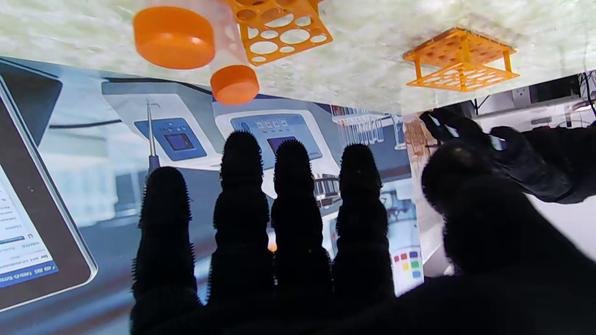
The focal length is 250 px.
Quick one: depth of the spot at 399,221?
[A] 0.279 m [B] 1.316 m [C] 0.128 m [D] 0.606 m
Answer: [B] 1.316 m
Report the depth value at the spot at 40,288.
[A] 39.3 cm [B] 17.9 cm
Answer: [A] 39.3 cm
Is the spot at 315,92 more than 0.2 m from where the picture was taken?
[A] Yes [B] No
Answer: [A] Yes
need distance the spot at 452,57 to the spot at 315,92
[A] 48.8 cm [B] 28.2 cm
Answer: [B] 28.2 cm
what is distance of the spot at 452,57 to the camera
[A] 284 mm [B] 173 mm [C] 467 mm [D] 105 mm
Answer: [C] 467 mm
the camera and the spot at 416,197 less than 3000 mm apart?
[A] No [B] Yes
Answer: [B] Yes
